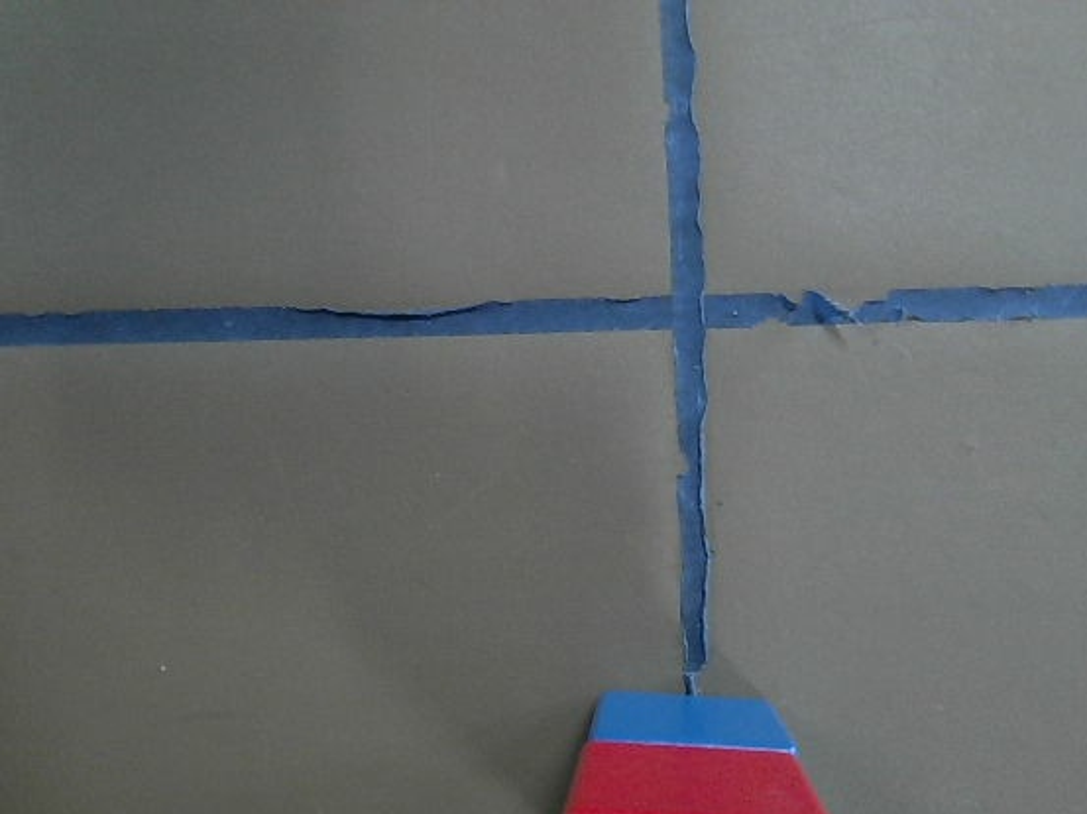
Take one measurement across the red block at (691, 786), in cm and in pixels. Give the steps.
Real size ≈ 5.0 cm
Opposite edges: (575, 783), (815, 791)
Apparent size = √((815 - 575)² + (791 - 783)²) = 240 px
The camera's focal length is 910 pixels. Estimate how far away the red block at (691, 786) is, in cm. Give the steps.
Distance from the camera = focal length · real size / apparent size = 910 · 5.0 / 240 = 19.0 cm
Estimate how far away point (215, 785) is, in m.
0.265
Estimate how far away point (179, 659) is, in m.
0.266
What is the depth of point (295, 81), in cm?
27.0
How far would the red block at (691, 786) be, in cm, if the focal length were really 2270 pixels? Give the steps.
Distance from the camera = focal length · real size / apparent size = 2270 · 5.0 / 240 = 47.3 cm
